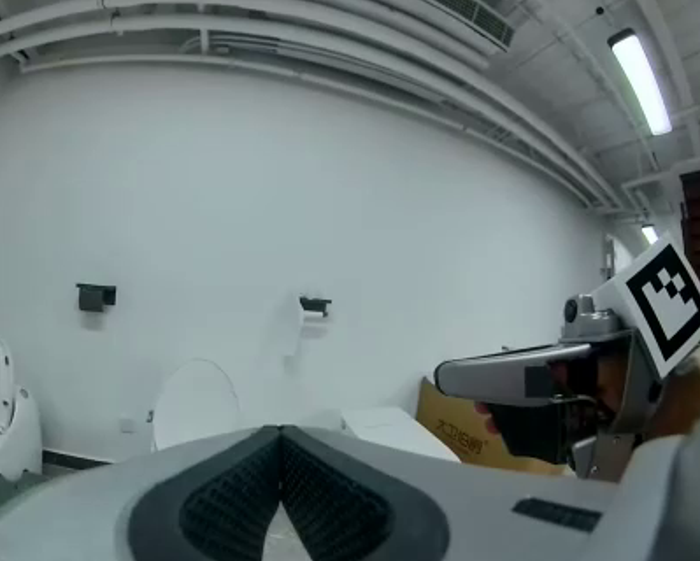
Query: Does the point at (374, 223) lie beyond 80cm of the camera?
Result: yes
